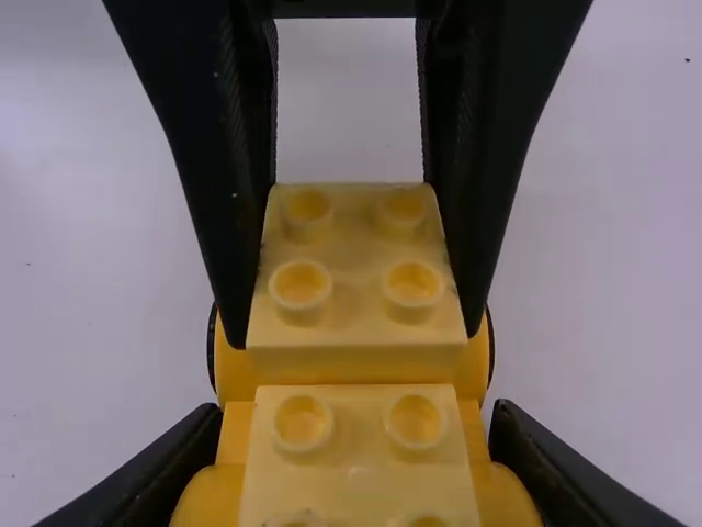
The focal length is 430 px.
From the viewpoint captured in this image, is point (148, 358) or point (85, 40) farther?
point (85, 40)

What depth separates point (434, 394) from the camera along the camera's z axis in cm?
6.5

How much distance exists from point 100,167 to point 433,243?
148 mm

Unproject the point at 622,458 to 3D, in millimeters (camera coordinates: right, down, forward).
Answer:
(66, 46, 104)

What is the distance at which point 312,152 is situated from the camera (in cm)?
17.7

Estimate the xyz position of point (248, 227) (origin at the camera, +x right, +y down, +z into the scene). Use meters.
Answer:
(-0.016, -0.006, 0.065)

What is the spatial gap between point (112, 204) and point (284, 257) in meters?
0.11

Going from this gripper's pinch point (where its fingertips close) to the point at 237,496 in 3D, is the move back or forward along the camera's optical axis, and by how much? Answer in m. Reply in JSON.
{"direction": "back", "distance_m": 0.029}

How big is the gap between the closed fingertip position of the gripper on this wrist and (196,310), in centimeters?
6.0

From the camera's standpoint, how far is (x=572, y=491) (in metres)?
0.06

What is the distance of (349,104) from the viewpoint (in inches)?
7.95

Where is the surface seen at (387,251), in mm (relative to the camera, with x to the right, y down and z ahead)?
(6, -3, 73)

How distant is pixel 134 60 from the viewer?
0.05 m

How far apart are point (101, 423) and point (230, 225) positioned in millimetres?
74

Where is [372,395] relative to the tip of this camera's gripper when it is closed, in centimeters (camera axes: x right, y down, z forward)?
(0.2, -1.5, -2.9)

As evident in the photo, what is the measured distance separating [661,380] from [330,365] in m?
0.10

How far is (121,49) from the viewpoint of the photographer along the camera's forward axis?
22.9cm

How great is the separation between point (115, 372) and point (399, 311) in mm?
86

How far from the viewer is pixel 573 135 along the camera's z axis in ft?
0.64

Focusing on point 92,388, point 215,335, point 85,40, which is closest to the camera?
point 215,335

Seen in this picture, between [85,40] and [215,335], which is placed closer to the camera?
[215,335]

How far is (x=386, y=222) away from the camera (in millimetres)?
76

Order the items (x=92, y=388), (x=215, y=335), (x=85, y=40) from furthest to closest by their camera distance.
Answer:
(x=85, y=40)
(x=92, y=388)
(x=215, y=335)

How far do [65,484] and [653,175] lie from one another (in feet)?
0.74

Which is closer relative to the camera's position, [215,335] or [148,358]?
[215,335]

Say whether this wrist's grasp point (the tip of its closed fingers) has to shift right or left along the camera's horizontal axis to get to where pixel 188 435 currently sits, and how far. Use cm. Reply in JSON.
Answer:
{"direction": "left", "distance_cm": 3.0}

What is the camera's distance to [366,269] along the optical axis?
0.07 m
